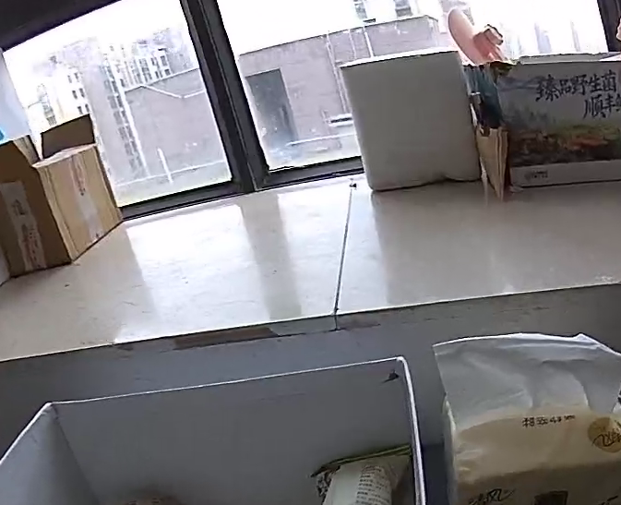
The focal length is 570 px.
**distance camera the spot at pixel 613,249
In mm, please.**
474

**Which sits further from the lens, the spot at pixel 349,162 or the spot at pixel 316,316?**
spot at pixel 349,162

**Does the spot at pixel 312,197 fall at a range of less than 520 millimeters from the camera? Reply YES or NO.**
NO.

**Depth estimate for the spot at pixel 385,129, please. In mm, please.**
761

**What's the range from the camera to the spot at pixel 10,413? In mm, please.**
519

